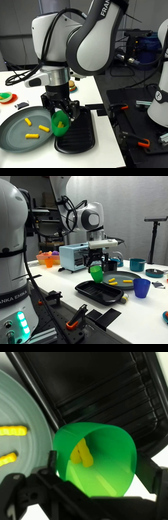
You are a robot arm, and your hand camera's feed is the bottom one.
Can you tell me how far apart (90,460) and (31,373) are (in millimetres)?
132

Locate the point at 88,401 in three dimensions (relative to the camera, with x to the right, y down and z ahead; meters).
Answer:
(0.006, -0.050, 0.251)

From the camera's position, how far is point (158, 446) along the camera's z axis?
0.250 meters

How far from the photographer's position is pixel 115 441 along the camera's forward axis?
0.179 m

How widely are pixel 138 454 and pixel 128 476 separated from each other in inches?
0.91

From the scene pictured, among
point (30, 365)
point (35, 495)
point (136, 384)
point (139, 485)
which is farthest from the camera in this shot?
point (139, 485)

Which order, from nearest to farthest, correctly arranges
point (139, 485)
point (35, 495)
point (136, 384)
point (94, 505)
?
point (94, 505)
point (35, 495)
point (136, 384)
point (139, 485)

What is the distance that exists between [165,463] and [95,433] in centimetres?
15.9

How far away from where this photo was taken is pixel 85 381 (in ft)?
0.791

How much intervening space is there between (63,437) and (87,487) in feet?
0.206

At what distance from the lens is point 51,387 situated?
0.783ft

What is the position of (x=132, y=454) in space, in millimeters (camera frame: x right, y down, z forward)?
(43, 17, 161)

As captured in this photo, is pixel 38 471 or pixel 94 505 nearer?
pixel 94 505

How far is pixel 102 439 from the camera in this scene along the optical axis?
200mm

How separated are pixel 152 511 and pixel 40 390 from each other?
7.42 inches

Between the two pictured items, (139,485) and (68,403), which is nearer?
(68,403)

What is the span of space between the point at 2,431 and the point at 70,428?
123 millimetres

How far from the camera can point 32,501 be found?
0.113 meters

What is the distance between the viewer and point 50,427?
0.247 metres

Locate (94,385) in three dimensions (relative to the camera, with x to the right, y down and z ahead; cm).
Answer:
(1.4, -7.1, 24.4)

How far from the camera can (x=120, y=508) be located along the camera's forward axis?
91 mm

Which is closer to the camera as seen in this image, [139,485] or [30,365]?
[30,365]

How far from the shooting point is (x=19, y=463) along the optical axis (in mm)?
267
